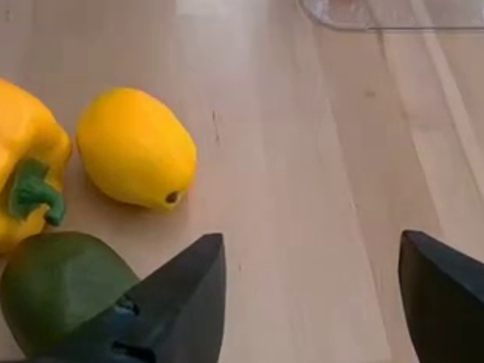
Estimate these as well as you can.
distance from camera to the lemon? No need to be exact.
9 in.

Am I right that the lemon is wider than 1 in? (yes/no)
Yes.

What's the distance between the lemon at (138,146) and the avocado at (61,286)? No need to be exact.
3 in.

